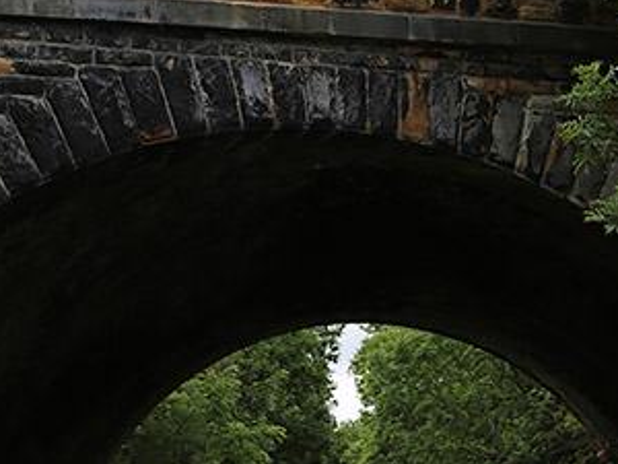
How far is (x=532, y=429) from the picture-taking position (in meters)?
22.3

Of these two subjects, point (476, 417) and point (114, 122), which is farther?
point (476, 417)

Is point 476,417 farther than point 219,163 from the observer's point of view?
Yes

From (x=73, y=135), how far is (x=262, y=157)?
171cm

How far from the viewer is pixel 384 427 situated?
96.9 ft

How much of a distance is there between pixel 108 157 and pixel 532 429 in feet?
54.0

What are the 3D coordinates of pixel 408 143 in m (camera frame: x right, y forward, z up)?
(0.72, 8.23, 0.64)

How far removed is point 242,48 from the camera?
315 inches

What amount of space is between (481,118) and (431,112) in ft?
1.32

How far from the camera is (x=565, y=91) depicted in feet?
28.7

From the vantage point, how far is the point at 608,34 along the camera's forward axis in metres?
8.94

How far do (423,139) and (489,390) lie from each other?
52.4 ft

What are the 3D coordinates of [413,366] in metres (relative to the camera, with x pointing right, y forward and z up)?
(2.30, 25.19, -2.97)

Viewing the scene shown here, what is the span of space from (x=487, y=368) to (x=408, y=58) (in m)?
16.1

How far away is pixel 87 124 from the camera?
7432mm

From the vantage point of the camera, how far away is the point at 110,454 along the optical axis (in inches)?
563

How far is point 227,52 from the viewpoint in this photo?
796 cm

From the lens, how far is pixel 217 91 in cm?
780

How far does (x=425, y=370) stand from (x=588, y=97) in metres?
17.5

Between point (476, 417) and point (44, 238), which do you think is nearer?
point (44, 238)

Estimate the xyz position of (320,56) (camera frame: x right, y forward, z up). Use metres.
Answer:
(0.08, 8.18, 1.26)
